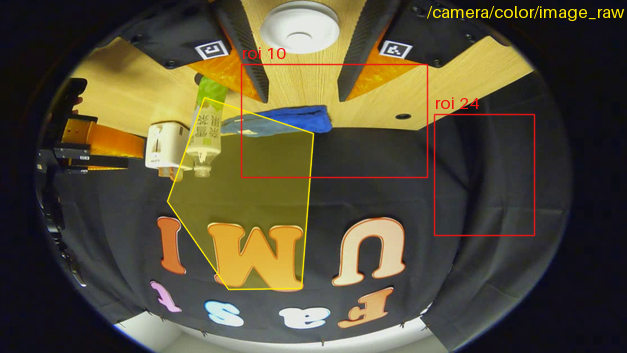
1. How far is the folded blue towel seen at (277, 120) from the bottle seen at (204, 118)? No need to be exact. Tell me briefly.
~309 millimetres
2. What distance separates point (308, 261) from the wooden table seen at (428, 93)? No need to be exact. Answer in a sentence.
It's about 738 millimetres.
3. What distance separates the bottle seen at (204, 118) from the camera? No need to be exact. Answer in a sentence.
It's 229 millimetres away.
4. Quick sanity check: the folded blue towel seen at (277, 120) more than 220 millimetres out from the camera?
Yes.
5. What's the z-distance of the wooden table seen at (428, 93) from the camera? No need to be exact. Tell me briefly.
Approximately 355 millimetres.
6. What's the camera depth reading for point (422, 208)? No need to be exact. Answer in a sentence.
It's 644 millimetres away.
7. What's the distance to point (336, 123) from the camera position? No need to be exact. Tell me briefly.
659 millimetres, roughly.
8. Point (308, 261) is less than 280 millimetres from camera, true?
No.
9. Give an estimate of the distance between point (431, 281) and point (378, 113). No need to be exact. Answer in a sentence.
It's about 958 millimetres.
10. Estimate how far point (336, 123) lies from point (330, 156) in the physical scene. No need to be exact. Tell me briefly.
Around 145 millimetres, point to point.
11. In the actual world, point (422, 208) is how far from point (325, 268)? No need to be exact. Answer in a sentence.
That's roughly 481 millimetres.
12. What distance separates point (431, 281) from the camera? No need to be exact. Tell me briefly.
630 millimetres or so.
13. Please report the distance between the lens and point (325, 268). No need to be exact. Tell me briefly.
About 615 millimetres from the camera.
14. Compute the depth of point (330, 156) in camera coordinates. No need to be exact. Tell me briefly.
Maybe 677 millimetres.
